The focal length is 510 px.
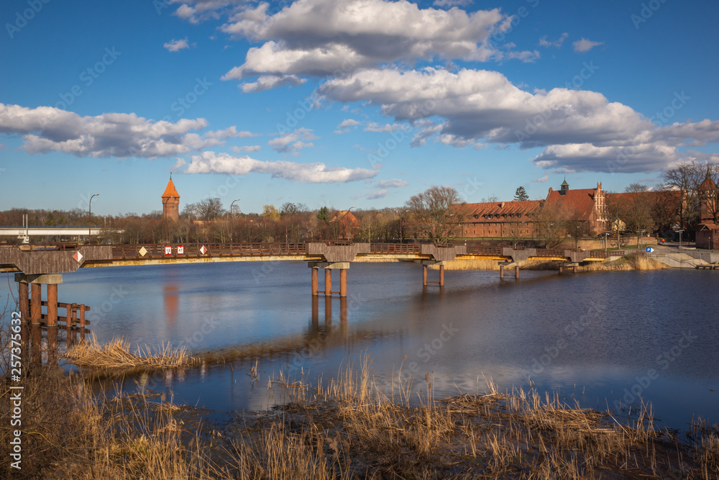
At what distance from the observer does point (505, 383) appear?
741 inches

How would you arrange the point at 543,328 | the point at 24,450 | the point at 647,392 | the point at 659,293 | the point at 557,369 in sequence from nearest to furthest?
the point at 24,450, the point at 647,392, the point at 557,369, the point at 543,328, the point at 659,293

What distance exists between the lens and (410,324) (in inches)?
1344

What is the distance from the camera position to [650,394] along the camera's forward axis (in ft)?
58.0

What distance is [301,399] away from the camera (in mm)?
15984

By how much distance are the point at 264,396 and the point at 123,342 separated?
1106cm

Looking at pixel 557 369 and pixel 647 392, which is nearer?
pixel 647 392

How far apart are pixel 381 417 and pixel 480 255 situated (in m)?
52.3

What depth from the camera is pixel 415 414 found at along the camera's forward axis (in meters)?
14.0

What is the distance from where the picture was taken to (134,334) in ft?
96.5

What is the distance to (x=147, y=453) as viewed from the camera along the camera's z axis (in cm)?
1035

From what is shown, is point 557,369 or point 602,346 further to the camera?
point 602,346

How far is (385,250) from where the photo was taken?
53781mm

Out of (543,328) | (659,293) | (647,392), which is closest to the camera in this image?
(647,392)

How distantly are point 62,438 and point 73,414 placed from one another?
2.46 m

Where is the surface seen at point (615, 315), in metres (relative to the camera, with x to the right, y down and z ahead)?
(18.41, 5.44, 36.50)

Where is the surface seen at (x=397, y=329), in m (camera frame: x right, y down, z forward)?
(2.46, 5.70, 32.41)

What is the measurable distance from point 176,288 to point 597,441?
49.7 metres

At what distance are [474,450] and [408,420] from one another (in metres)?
2.24

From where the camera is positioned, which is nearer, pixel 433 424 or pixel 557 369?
pixel 433 424

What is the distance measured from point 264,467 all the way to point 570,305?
123 feet

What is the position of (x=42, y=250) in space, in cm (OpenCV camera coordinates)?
(-1841, 63, 2945)

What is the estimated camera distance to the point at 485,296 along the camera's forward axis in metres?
50.2
